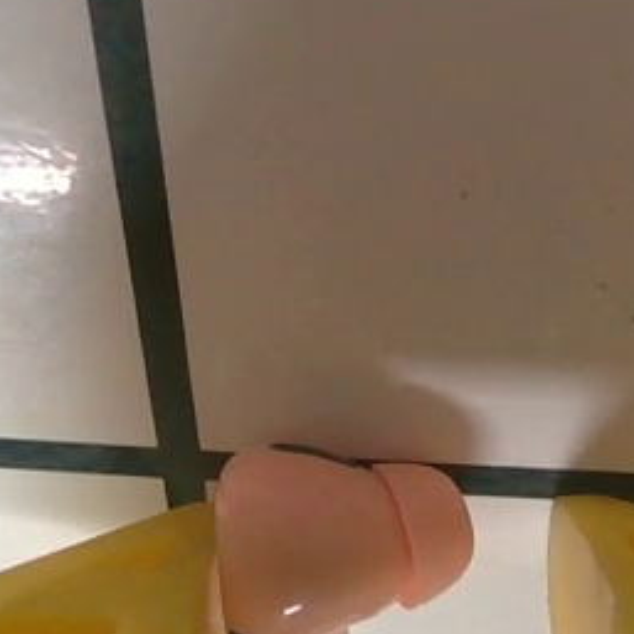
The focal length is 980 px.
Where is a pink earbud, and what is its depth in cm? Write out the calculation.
Position in the image: (331, 539)
Edge pixels: (220, 565), (471, 544)
Span in the image = sqrt((471 - 220)^2 + (565 - 544)^2) = 252 px
True span: about 2.2 cm
Depth = focal length * true span / span in the image = 980 * 2.2 / 252 = 8.6 cm
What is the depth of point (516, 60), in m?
0.067
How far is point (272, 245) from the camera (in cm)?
7.6
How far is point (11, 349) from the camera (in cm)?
8.4
